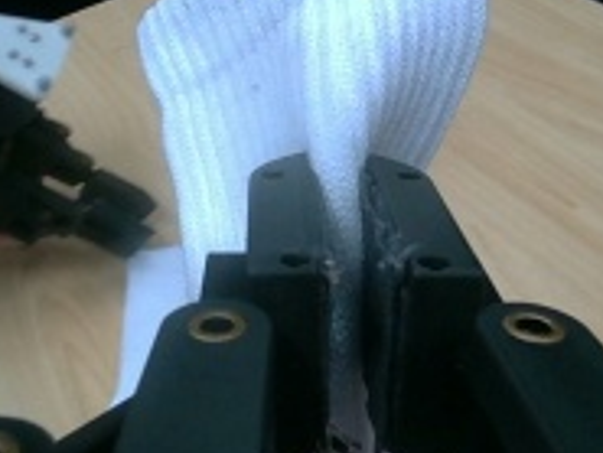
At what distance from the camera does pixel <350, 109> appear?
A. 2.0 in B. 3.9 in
B.
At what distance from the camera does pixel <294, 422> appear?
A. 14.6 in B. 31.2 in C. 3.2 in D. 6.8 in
C.
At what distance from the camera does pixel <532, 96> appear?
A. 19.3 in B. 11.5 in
A.
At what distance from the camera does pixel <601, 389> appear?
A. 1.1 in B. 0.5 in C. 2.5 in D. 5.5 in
C.
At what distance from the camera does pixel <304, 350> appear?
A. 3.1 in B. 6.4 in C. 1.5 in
A.
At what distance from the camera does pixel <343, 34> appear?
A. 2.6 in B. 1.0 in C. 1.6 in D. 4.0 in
D.
